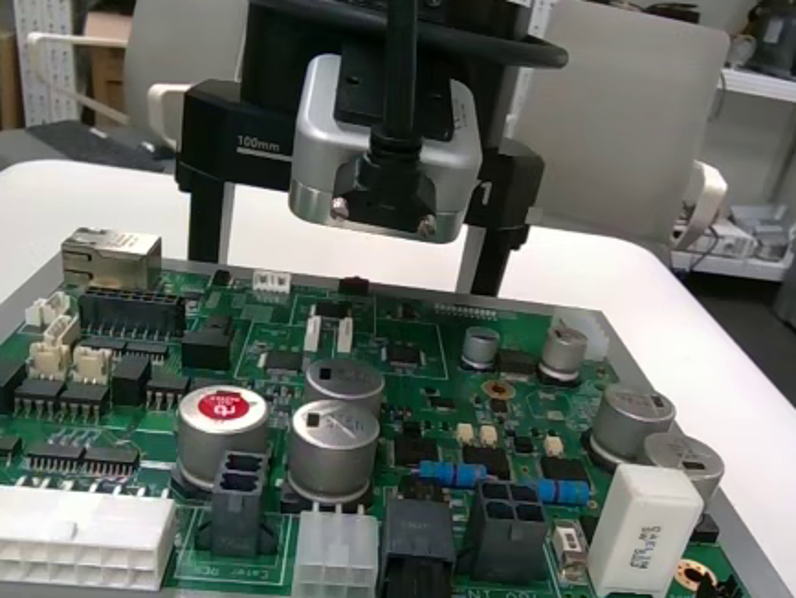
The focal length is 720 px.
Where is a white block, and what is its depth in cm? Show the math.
Pixel: (642, 529)
Edges: (623, 591), (666, 470)
Apparent size = sqrt((666 - 623)^2 + (591 - 470)^2) = 128 px
Real size ≈ 2.4 cm
Depth = focal length * real size / apparent size = 720 * 2.4 / 128 = 13.5 cm
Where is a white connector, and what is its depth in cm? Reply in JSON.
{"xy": [35, 538], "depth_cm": 11.6}
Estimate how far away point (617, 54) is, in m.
1.70
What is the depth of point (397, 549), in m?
0.12
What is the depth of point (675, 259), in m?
2.74
